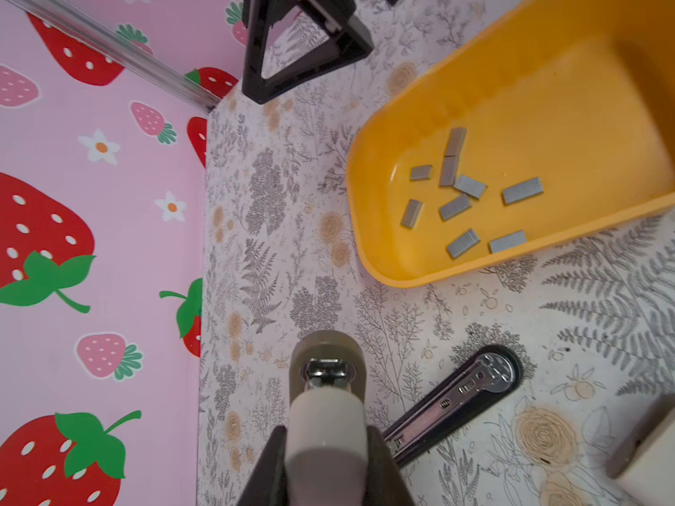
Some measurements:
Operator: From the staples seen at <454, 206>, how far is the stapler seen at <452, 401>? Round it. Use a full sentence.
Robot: Measured in 3D, the distance from the staples seen at <454, 206> to the stapler seen at <452, 401> is 0.16 m.
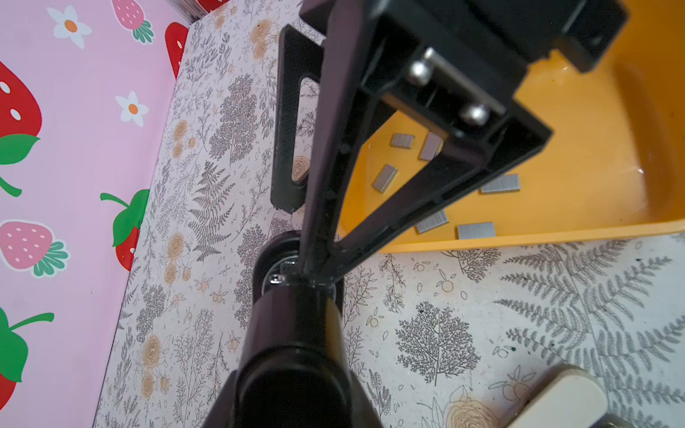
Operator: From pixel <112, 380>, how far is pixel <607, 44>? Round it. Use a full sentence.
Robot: Measured in 3D, the distance from pixel <112, 380> to pixel <607, 44> is 0.62 m.
